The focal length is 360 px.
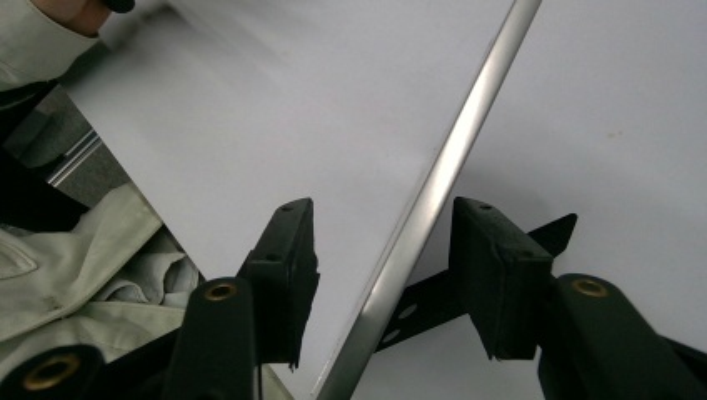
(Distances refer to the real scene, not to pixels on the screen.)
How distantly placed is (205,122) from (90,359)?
27.9 centimetres

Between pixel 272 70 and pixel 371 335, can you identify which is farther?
pixel 272 70

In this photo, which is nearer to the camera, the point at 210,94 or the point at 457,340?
the point at 457,340

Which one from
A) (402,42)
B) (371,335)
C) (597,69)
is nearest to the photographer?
(371,335)

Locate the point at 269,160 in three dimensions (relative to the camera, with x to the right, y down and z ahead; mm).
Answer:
(-64, -30, 279)

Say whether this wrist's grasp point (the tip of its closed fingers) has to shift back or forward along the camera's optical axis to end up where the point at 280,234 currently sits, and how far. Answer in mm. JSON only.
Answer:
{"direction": "back", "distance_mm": 29}

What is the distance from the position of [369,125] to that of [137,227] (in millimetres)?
239

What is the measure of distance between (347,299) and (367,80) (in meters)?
0.163

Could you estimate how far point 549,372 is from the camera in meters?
0.068

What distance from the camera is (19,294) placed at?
0.270m

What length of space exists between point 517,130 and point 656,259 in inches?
4.19

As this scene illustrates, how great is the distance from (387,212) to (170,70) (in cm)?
24.7

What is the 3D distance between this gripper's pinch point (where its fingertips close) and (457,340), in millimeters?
136

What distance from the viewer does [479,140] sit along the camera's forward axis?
24.4cm

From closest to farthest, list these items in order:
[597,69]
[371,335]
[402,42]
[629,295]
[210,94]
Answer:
[371,335] → [629,295] → [597,69] → [402,42] → [210,94]

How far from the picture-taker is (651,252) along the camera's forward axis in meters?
0.202

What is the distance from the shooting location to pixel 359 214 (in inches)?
9.82

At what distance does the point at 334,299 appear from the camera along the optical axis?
23.6 centimetres

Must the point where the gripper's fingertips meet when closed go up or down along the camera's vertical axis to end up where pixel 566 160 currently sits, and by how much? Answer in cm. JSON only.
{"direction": "up", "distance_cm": 3.1}

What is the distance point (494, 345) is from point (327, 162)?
20.5 cm

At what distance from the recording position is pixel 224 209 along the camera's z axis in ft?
0.908

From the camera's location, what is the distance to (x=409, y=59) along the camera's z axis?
0.276 metres

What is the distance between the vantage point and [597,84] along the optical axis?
0.774 ft

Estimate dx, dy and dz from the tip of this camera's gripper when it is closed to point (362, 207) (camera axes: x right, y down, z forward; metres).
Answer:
(-0.002, -0.001, 0.138)

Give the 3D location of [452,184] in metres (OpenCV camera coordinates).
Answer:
(0.023, -0.004, 0.085)

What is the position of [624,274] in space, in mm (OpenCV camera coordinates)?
(152, 42, 202)

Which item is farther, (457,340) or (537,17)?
(537,17)
